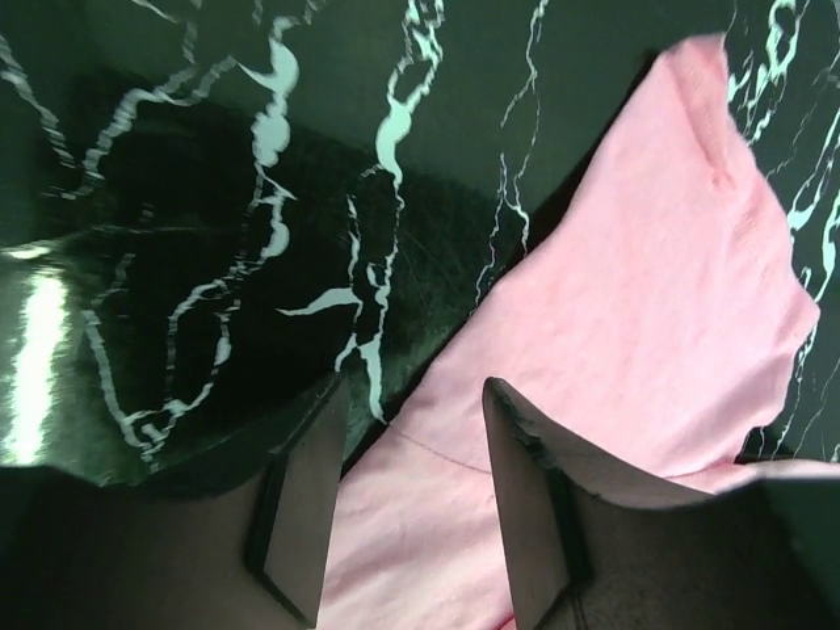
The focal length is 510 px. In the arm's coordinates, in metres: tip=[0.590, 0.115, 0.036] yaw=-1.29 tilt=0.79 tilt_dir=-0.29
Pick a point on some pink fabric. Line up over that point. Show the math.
Pink fabric: pixel (651, 327)
Going straight down, the gripper lands at: (392, 370)
Offset right in the picture ≈ 0.120 m
Offset up in the picture ≈ 0.002 m
Picture right, in the arm's axes = (cos(yaw), sin(yaw)) = (cos(-1.29), sin(-1.29)) = (0.277, -0.961)
Picture up, in the arm's axes = (-sin(yaw), cos(yaw)) = (0.961, 0.277)
Move = offset right × picture right + offset up × picture up = 0.120 × (0.277, -0.961) + 0.002 × (0.961, 0.277) = (0.035, -0.115) m
Goal = tip + move = (0.590, 0.115) + (0.035, -0.115) = (0.625, 0.000) m
Length of the move = √(0.035² + (-0.115)²) = 0.120 m
Lined up already (within 0.02 m)? 0.120 ≥ 0.02, so no
